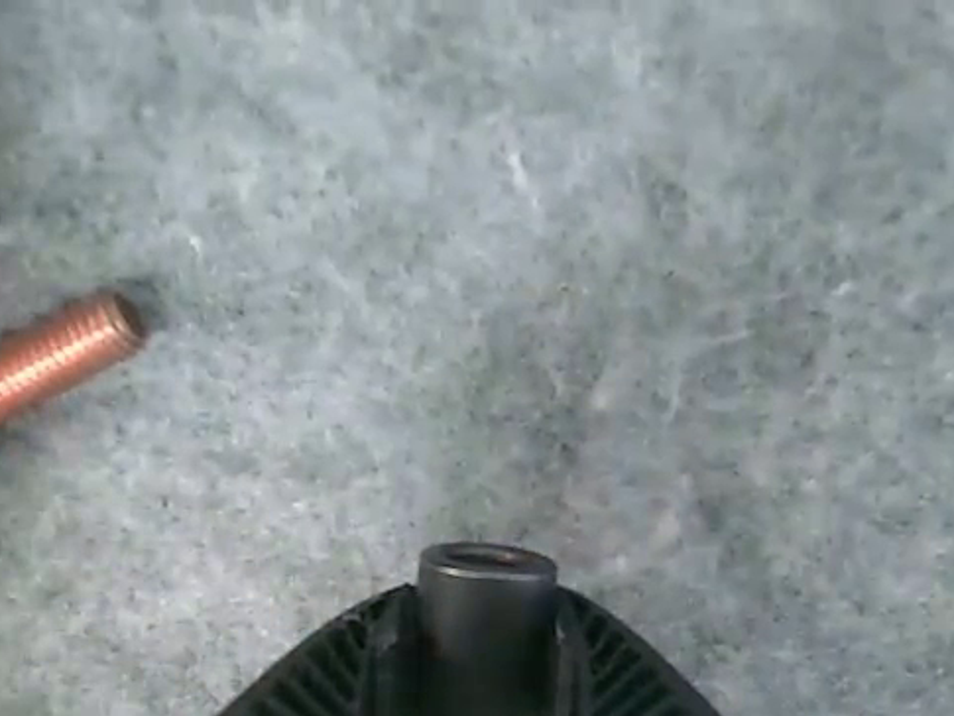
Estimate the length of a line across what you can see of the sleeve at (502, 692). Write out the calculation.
Physical size ≈ 1.8 cm
Endpoints: (419, 685), (554, 697)
Apparent size = √((554 - 419)² + (697 - 685)²) = 136 px
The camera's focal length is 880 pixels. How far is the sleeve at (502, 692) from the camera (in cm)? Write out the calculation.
Distance from the camera = focal length × physical size / apparent size = 880 × 1.8 / 136 = 11.6 cm
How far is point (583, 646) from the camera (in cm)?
11.5
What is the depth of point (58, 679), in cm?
14.6
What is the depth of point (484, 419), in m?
0.14
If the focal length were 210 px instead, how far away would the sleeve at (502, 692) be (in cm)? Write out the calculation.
Distance from the camera = focal length × physical size / apparent size = 210 × 1.8 / 136 = 2.8 cm
